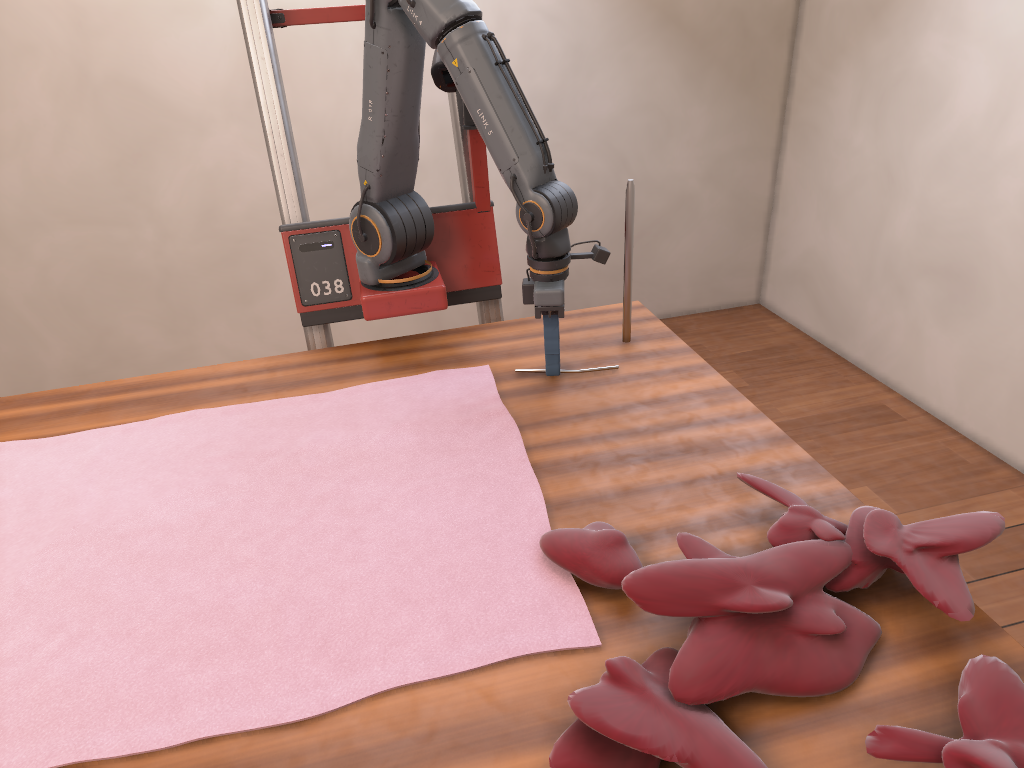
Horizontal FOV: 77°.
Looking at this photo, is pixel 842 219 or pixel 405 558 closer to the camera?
pixel 405 558

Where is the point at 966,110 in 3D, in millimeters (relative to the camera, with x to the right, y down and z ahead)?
(1364, -821, 1914)

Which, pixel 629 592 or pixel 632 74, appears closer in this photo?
pixel 629 592

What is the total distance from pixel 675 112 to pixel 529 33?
2.247 ft

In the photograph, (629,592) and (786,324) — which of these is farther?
(786,324)

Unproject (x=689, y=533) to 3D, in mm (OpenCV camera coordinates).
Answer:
(197, 166, 708)

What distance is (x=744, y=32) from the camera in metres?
2.535

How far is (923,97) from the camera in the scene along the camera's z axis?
80.77 inches

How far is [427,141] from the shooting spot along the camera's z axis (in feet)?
8.067

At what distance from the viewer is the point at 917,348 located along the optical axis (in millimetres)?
2243

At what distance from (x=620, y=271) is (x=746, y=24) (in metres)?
1.077

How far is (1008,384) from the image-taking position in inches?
75.90

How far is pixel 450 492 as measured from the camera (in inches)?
33.54

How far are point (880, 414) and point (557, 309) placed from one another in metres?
1.770

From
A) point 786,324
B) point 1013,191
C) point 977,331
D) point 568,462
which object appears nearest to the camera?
point 568,462

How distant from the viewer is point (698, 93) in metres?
2.607

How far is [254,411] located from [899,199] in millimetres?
2220

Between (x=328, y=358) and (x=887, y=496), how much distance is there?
64.66 inches

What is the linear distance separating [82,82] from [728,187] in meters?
2.499

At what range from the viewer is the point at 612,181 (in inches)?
106.24

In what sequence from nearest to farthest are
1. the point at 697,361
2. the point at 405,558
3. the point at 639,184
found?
the point at 405,558 → the point at 697,361 → the point at 639,184

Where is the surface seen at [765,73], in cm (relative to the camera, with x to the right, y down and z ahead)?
(104.5, -128.0, 263.0)

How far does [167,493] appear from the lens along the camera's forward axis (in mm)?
890
